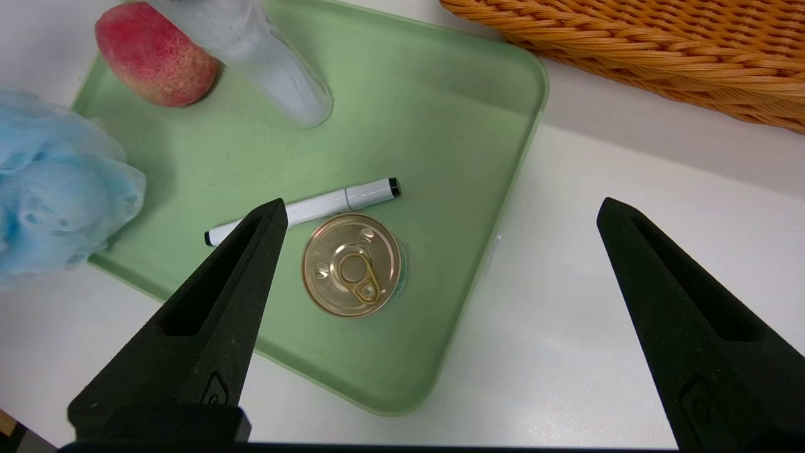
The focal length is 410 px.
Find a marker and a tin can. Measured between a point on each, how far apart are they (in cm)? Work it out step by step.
Marker: at (350, 199), depth ≈ 28.6 cm
Tin can: at (353, 258), depth ≈ 26.0 cm
Gap across the image ≈ 4.0 cm
Depth gap = 28.6 − 26.0 = 2.6 cm
Distance = √(gap across the image² + depth gap²) = √(4.0² + 2.6²) = 4.8 cm
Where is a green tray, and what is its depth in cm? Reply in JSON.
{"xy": [440, 90], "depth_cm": 30.4}
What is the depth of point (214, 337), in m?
0.072
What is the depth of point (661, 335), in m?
0.084
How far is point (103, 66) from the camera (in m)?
0.368
